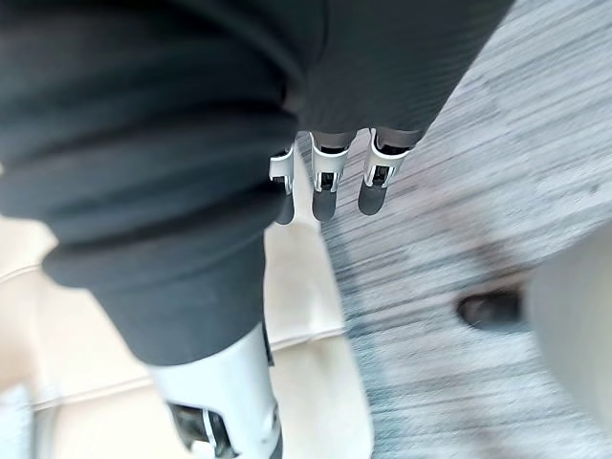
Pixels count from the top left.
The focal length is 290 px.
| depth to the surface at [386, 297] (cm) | 55.3 |
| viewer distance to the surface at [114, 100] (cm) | 4.1 |
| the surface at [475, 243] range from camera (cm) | 50.3 |
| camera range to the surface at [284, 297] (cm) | 33.5 |
